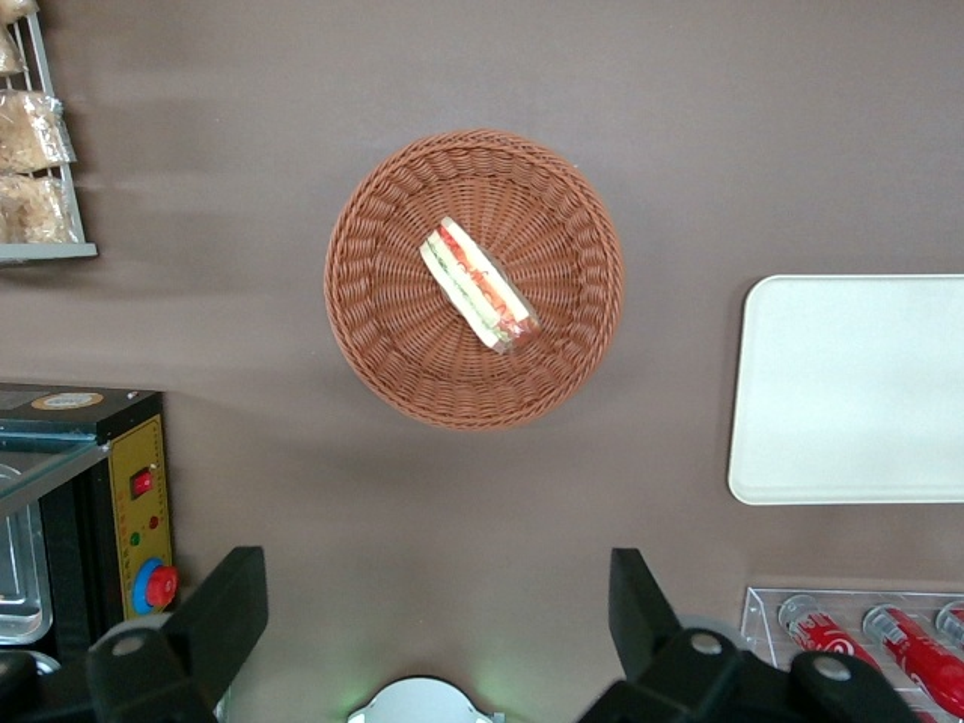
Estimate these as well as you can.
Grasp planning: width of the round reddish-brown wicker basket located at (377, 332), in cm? 28.9 centimetres.
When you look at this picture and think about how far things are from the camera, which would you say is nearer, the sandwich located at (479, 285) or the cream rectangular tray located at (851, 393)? The sandwich.
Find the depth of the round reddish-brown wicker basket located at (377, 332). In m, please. 0.614 metres.
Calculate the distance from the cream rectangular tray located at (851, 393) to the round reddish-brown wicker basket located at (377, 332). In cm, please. 53.1 centimetres.
